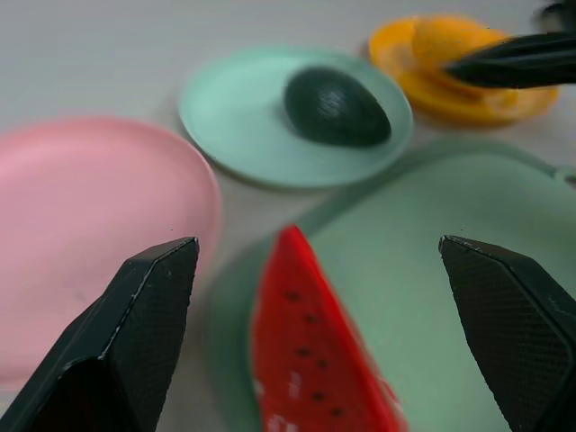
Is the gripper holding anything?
No, nothing appears to be held between the gripper's fingers.
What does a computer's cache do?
It keeps frequently used data close at hand so it can be accessed faster.
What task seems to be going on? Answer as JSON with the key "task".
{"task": "sorting toy-like food pieces onto colored plates"}
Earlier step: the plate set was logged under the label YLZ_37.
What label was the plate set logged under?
YLZ_37
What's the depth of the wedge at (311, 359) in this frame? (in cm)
13.6 centimeters
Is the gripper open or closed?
The gripper is open.
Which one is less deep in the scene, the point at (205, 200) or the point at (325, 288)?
the point at (325, 288)
